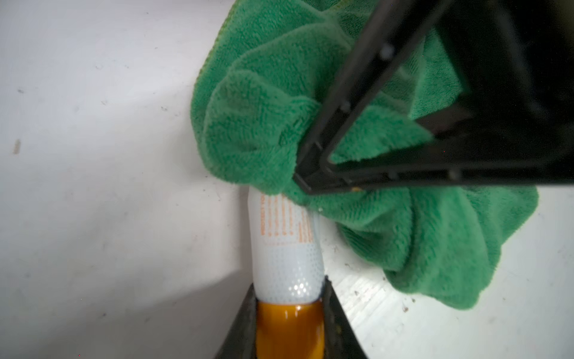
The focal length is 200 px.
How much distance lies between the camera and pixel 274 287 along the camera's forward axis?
8.1cm

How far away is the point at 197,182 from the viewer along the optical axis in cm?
10.7

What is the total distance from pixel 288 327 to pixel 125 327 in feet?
0.231

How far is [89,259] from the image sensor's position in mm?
90

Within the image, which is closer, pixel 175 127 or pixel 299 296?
pixel 299 296

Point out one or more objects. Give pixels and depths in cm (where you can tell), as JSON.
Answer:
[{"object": "toothpaste tube", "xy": [285, 248], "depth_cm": 8.4}, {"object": "orange cap", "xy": [291, 329], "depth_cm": 7.5}, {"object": "green microfibre cloth", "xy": [279, 124]}]

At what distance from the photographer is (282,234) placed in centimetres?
8.6

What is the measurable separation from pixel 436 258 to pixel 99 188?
14.8 centimetres

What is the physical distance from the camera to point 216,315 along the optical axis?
3.61 inches

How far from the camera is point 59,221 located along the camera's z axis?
0.302ft

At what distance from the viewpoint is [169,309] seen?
0.089 meters

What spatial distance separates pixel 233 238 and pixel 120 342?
58 millimetres

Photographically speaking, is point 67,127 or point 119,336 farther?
point 67,127

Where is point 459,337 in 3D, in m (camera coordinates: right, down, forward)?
(0.091, 0.078, 0.105)

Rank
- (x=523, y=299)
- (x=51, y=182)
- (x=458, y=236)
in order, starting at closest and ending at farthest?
(x=458, y=236) < (x=51, y=182) < (x=523, y=299)

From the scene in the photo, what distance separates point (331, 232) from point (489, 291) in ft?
0.319

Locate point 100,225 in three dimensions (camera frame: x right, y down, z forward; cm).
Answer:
(-8.7, 2.1, 9.4)

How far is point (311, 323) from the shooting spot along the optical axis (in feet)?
0.253
